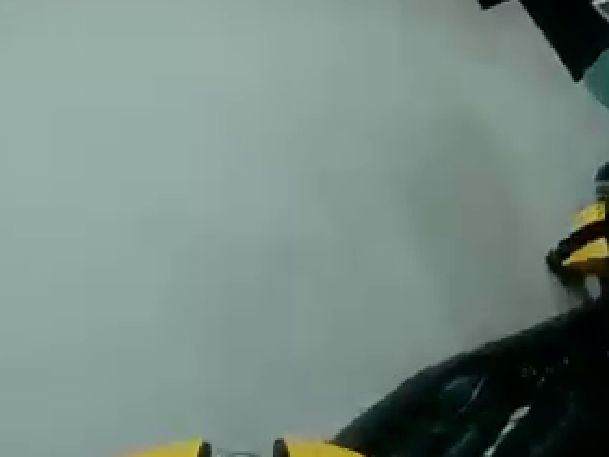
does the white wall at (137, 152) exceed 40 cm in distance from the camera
Yep
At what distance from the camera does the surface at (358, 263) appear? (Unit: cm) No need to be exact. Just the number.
96
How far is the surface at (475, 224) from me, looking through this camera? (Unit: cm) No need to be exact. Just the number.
127
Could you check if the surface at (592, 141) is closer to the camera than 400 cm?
Yep
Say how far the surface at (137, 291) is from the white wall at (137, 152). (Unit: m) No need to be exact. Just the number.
0.27
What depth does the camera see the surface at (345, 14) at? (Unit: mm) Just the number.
1434
